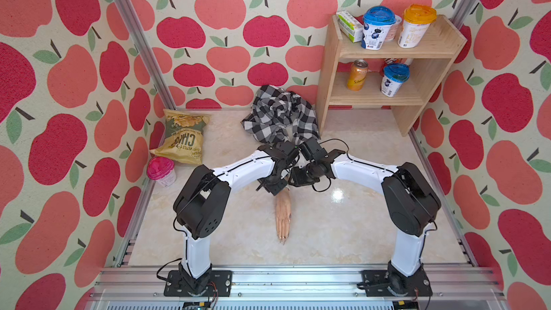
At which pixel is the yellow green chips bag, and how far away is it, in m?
(183, 131), 1.041 m
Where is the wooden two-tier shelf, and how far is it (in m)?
(438, 45), 0.829 m
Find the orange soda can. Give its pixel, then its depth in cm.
(358, 70), 93.3 cm
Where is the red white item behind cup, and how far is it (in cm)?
(407, 61), 106.5 cm
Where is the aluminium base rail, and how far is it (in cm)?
(263, 291), 76.1 cm
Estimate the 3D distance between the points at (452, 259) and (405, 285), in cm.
27.7
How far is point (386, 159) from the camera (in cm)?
106.1
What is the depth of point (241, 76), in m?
1.127
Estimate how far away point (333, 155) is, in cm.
70.8
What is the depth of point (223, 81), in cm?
114.8
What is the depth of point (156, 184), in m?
0.975
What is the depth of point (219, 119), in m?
1.201
